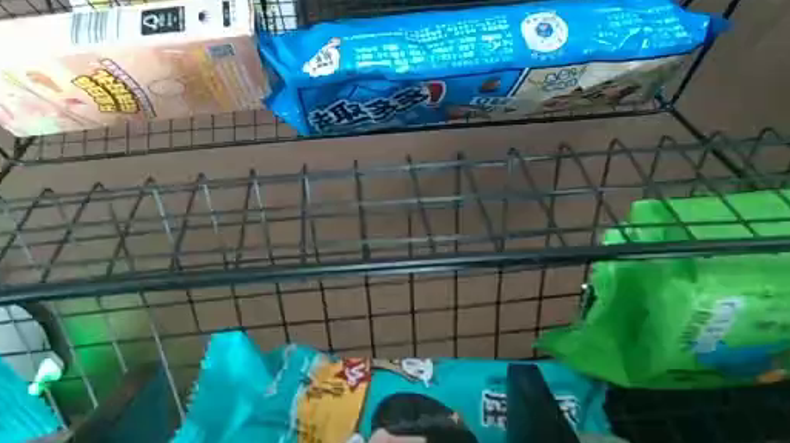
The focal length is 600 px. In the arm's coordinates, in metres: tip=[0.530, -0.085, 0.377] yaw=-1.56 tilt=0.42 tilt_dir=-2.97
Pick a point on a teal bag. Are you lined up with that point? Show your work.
Teal bag: at (297, 437)
Spot straight below the gripper: (340, 357)
Offset right in the image ≈ -0.011 m
Offset up in the image ≈ -0.007 m
Image right, in the arm's axes = (cos(yaw), sin(yaw)) = (cos(-1.56), sin(-1.56)) = (0.011, -1.000)
Image up, in the arm's axes = (-sin(yaw), cos(yaw)) = (1.000, 0.011)
Move = offset right * image right + offset up * image up = -0.011 * (0.011, -1.000) + (-0.007) * (1.000, 0.011) = (-0.007, 0.011) m
New position = tip + move = (0.530, -0.085) + (-0.007, 0.011) = (0.523, -0.074) m
Length of the move = sqrt((-0.007)^2 + 0.011^2) = 0.013 m
Lined up (within 0.02 m)? 0.013 < 0.02, so yes
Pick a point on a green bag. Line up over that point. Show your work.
Green bag: at (721, 320)
Spot straight below the gripper: (340, 357)
Offset right in the image ≈ 0.082 m
Offset up in the image ≈ 0.032 m
Image right, in the arm's axes = (cos(yaw), sin(yaw)) = (cos(-1.56), sin(-1.56)) = (0.011, -1.000)
Image up, in the arm's axes = (-sin(yaw), cos(yaw)) = (1.000, 0.011)
Move = offset right * image right + offset up * image up = 0.082 * (0.011, -1.000) + 0.032 * (1.000, 0.011) = (0.033, -0.082) m
New position = tip + move = (0.530, -0.085) + (0.033, -0.082) = (0.563, -0.167) m
Length of the move = sqrt(0.033^2 + (-0.082)^2) = 0.088 m
Lined up before moving (within 0.02 m)? 0.088 >= 0.02, so no
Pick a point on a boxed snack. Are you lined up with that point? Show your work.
Boxed snack: at (74, 71)
Spot straight below the gripper: (340, 357)
Offset right in the image ≈ -0.125 m
Offset up in the image ≈ 0.018 m
Image right, in the arm's axes = (cos(yaw), sin(yaw)) = (cos(-1.56), sin(-1.56)) = (0.011, -1.000)
Image up, in the arm's axes = (-sin(yaw), cos(yaw)) = (1.000, 0.011)
Move = offset right * image right + offset up * image up = -0.125 * (0.011, -1.000) + 0.018 * (1.000, 0.011) = (0.017, 0.125) m
New position = tip + move = (0.530, -0.085) + (0.017, 0.125) = (0.547, 0.040) m
Length of the move = sqrt(0.017^2 + 0.125^2) = 0.126 m
Lined up (within 0.02 m)? 0.126 >= 0.02, so no
